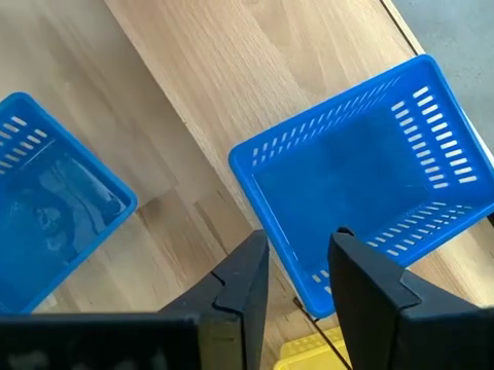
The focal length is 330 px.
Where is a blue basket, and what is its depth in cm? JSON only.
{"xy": [371, 190], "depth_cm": 27.1}
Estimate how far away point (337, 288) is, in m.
0.09
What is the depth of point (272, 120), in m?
0.26
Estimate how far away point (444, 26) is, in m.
1.30
